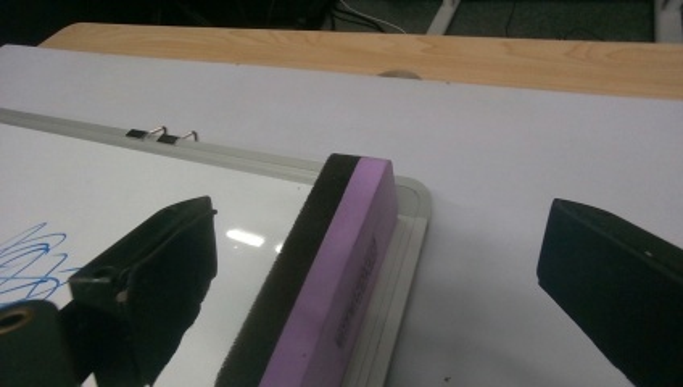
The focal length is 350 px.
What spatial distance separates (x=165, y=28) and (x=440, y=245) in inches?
17.86

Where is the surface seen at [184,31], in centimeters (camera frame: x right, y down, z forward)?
(-20.0, -20.6, 44.4)

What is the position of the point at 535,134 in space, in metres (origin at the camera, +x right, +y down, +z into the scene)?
(0.125, -0.038, 0.224)

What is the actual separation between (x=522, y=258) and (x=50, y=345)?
0.185 m

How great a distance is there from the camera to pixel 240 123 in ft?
0.921

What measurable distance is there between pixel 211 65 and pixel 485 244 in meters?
0.301

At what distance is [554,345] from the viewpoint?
15.2cm

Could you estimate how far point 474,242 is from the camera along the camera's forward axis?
0.612ft

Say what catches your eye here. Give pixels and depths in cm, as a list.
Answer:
- eraser (347, 273): 13.2 cm

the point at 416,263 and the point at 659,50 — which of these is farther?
the point at 659,50

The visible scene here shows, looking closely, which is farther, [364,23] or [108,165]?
[364,23]

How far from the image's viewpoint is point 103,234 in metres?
0.223

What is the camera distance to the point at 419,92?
0.268 metres

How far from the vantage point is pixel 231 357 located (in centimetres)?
11.6

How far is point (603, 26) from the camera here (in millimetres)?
1312

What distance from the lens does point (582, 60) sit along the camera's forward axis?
11.30 inches

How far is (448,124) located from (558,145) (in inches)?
2.68

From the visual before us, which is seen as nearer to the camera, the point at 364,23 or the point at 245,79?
the point at 245,79
